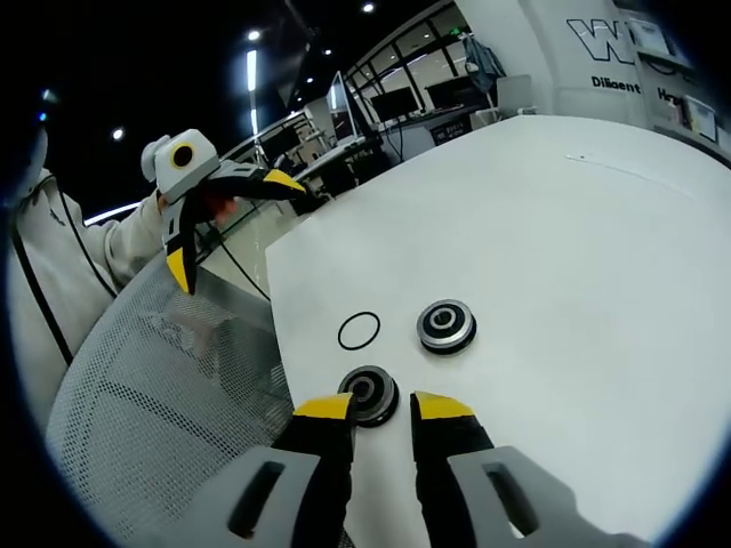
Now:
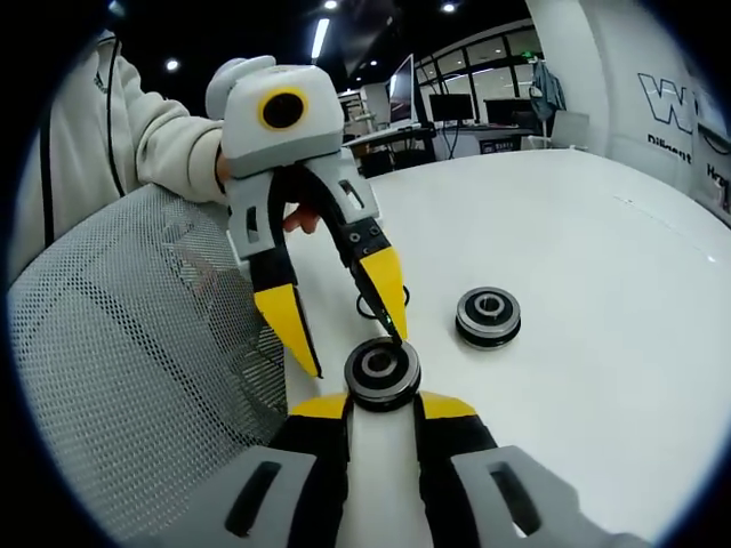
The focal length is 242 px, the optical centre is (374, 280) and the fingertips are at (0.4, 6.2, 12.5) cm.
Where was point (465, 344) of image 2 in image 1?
[432, 356]
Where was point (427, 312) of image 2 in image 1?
[396, 334]
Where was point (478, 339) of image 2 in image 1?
[441, 350]
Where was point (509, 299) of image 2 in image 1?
[460, 307]
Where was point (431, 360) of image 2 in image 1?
[405, 376]
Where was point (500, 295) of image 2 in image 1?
[451, 305]
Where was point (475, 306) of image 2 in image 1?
[431, 323]
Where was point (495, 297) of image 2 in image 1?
[446, 310]
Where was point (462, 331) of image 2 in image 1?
[426, 347]
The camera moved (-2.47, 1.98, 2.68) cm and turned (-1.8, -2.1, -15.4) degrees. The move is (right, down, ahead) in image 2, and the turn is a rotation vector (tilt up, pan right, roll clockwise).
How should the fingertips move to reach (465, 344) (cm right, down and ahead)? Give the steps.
In image 1: (432, 356)
Lens distortion: too large to triangulate
Estimated depth ≈ 14.2 cm
Right of the camera ≈ 5.7 cm
Down from the camera ≈ 4.0 cm
Offset = (right, down, depth) − fingertips = (5.7, 4.0, 14.2) − (0.4, 6.2, 12.5) = (5.3, -2.2, 1.7) cm
Between the fingers? no
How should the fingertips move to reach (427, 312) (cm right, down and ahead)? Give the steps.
In image 1: (396, 334)
Lens distortion: small
Corrected for the turn = (396, 334) rotated by (1.8, 2.1, 15.4) degrees = (391, 331)
Parallax in x = 391 − 427 = -36 px
Pixels from centre = 391 − 374 = 17 px
Depth = (focal length × move right − pixels from centre × move ahead) / parallax = (242 × (-2.47) − 17 × 2.68) / (-36) = (-597.74 − 45.56) / (-36) = -643.3 / (-36) = 17.9 cm
Right of the camera = (x − centre x) × depth / focal length = (427 − 374) × 17.9 / 242 = 3.9 cm
Down from the camera = (y − centre y) × depth / focal length = (312 − 280) × 17.9 / 242 = 2.4 cm
Offset = (right, down, depth) − fingertips = (3.9, 2.4, 17.9) − (0.4, 6.2, 12.5) = (3.5, -3.8, 5.4) cm
Between the fingers? no
